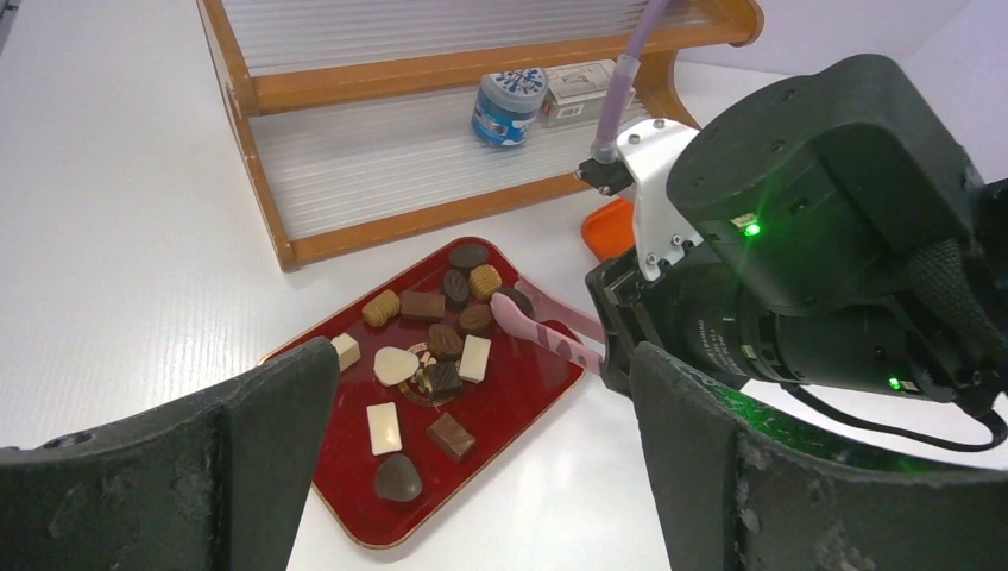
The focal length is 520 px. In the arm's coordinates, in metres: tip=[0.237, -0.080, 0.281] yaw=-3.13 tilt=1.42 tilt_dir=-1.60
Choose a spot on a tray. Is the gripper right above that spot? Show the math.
Tray: pixel (498, 407)
Where the gripper would land: (400, 486)
Offset right in the picture ≈ 0.074 m
Offset up in the picture ≈ 0.067 m
Picture right, in the arm's axes = (cos(yaw), sin(yaw)) = (cos(-3.13), sin(-3.13)) = (-1.000, -0.012)
Picture up, in the arm's axes = (-sin(yaw), cos(yaw)) = (0.012, -1.000)
Move = offset right × picture right + offset up × picture up = 0.074 × (-1.000, -0.012) + 0.067 × (0.012, -1.000) = (-0.073, -0.068) m
Goal = tip + move = (0.237, -0.080) + (-0.073, -0.068) = (0.164, -0.148) m
Length of the move = √((-0.073)² + (-0.068)²) = 0.100 m
Lined up (within 0.02 m)? 0.100 ≥ 0.02, so no
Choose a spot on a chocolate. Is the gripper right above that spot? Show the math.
Chocolate: pixel (453, 439)
Where the gripper would land: (400, 486)
Offset right in the picture ≈ 0.036 m
Offset up in the picture ≈ 0.036 m
Picture right, in the arm's axes = (cos(yaw), sin(yaw)) = (cos(-3.13), sin(-3.13)) = (-1.000, -0.012)
Picture up, in the arm's axes = (-sin(yaw), cos(yaw)) = (0.012, -1.000)
Move = offset right × picture right + offset up × picture up = 0.036 × (-1.000, -0.012) + 0.036 × (0.012, -1.000) = (-0.036, -0.036) m
Goal = tip + move = (0.237, -0.080) + (-0.036, -0.036) = (0.201, -0.116) m
Length of the move = √((-0.036)² + (-0.036)²) = 0.051 m
Lined up (within 0.02 m)? 0.051 ≥ 0.02, so no
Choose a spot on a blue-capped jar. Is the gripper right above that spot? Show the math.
Blue-capped jar: pixel (512, 89)
Where the gripper would land: (400, 486)
Offset right in the picture ≈ 0.061 m
Offset up in the picture ≈ 0.348 m
Picture right, in the arm's axes = (cos(yaw), sin(yaw)) = (cos(-3.13), sin(-3.13)) = (-1.000, -0.012)
Picture up, in the arm's axes = (-sin(yaw), cos(yaw)) = (0.012, -1.000)
Move = offset right × picture right + offset up × picture up = 0.061 × (-1.000, -0.012) + 0.348 × (0.012, -1.000) = (-0.057, -0.349) m
Goal = tip + move = (0.237, -0.080) + (-0.057, -0.349) = (0.180, -0.429) m
Length of the move = √((-0.057)² + (-0.349)²) = 0.354 m
Lined up (within 0.02 m)? 0.354 ≥ 0.02, so no
